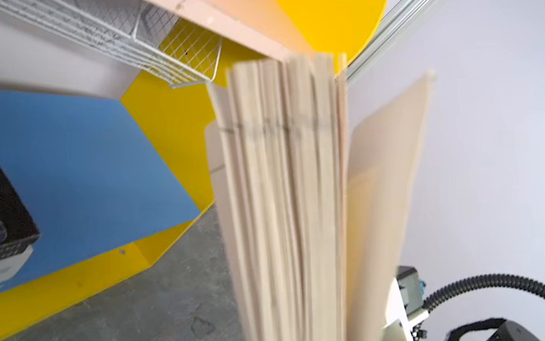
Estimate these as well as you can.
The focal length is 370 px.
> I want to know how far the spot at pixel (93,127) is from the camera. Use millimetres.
512 mm
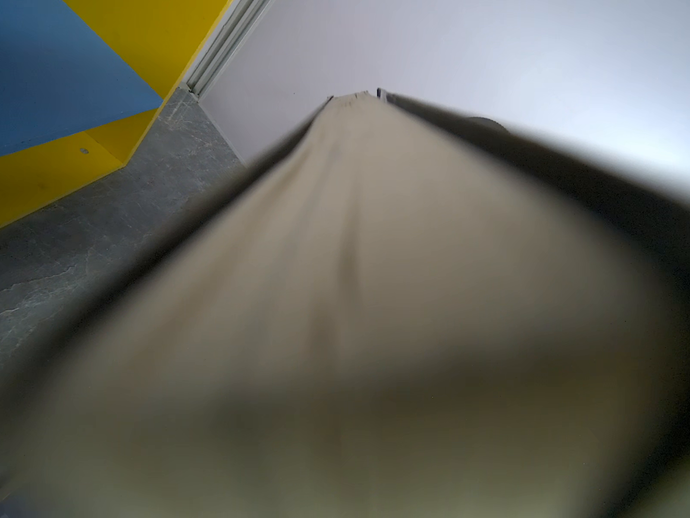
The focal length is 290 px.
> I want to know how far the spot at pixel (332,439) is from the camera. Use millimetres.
133 mm
